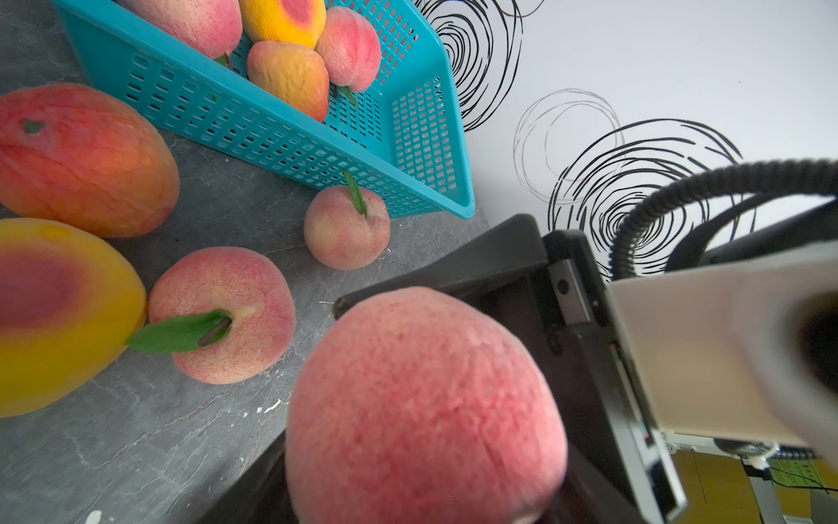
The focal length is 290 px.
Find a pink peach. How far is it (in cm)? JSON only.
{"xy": [347, 239], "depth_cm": 24.8}
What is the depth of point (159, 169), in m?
0.162
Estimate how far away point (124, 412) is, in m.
0.168
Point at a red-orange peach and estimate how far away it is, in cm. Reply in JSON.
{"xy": [426, 430], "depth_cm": 5.5}
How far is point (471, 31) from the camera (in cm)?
60.0
